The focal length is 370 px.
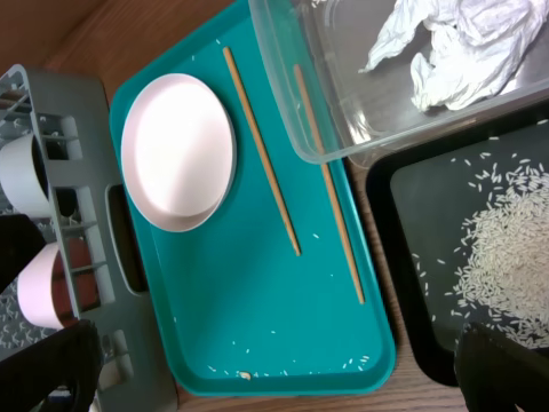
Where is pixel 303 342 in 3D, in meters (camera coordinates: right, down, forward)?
(0.031, 0.144, 0.391)

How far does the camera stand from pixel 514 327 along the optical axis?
0.952ft

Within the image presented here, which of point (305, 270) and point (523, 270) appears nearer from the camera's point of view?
point (523, 270)

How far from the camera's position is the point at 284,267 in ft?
1.302

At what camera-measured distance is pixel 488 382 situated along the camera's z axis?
8.1 centimetres

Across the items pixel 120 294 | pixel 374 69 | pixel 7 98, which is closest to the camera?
pixel 374 69

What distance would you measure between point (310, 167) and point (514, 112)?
0.176 meters

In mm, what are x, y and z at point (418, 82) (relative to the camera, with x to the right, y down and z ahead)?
(116, -99, 297)

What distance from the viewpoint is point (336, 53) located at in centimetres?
34.7

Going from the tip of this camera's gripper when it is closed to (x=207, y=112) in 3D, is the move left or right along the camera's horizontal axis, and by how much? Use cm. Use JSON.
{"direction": "left", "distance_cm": 7.8}

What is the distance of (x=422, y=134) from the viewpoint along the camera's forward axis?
12.27 inches

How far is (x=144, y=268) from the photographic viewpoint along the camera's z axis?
495 mm

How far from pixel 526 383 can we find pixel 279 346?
0.363 meters

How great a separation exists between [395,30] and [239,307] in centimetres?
32.3

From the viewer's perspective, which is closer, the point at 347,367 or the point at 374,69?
the point at 374,69

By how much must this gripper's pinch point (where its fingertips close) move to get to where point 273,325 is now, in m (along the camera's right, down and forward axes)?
(-0.001, 0.097, 0.315)

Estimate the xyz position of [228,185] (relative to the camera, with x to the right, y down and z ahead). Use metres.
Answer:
(-0.051, -0.022, 0.412)

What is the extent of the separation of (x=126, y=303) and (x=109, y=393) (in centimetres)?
10.4

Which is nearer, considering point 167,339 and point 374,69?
point 374,69

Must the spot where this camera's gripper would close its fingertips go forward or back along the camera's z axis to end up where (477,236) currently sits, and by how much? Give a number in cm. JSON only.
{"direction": "forward", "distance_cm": 20.4}

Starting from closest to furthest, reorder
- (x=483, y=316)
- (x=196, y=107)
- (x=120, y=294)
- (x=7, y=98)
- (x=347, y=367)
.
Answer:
(x=483, y=316) < (x=347, y=367) < (x=196, y=107) < (x=120, y=294) < (x=7, y=98)

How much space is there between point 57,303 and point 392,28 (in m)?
0.445

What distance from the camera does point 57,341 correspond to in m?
0.079

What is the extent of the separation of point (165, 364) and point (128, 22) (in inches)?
18.35

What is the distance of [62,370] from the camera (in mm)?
79

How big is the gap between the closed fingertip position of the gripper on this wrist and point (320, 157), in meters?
0.180

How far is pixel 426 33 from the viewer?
29.2cm
